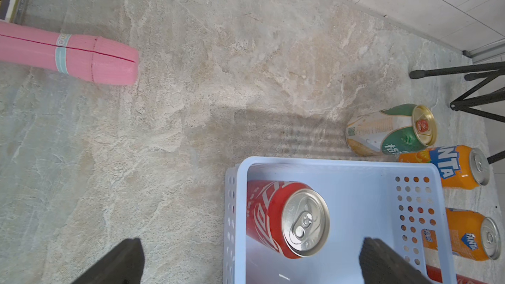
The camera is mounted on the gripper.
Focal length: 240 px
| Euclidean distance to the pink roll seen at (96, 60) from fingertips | 22 centimetres |
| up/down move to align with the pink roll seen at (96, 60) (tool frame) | 3 centimetres up |
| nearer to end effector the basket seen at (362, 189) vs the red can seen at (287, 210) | the red can |
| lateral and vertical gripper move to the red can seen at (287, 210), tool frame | 3 centimetres to the right, then 8 centimetres down |
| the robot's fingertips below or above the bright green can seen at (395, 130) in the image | below |
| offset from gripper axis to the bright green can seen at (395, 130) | 19 centimetres to the right, then 8 centimetres down |
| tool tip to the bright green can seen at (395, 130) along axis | 21 centimetres |
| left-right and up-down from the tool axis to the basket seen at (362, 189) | 18 centimetres to the right, then 20 centimetres down |
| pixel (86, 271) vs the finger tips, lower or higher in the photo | lower |
